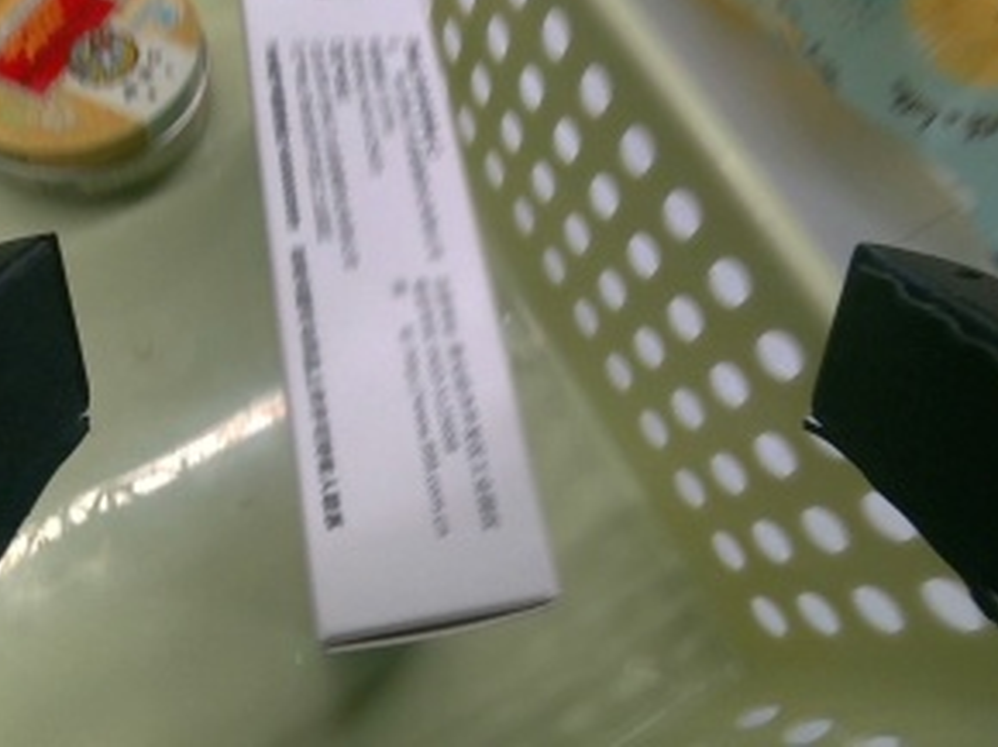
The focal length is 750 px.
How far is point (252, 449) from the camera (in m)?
0.180
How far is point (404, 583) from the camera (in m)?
0.084
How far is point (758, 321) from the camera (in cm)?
12.9
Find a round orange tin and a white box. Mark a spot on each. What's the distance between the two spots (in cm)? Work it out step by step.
Round orange tin: at (63, 60), depth ≈ 18.9 cm
White box: at (394, 297), depth ≈ 9.7 cm
Offset across the image ≈ 10.7 cm
Depth offset = 18.9 - 9.7 = 9.2 cm
Total distance = √(offset across the image² + depth offset²) = √(10.7² + 9.2²) = 14.1 cm
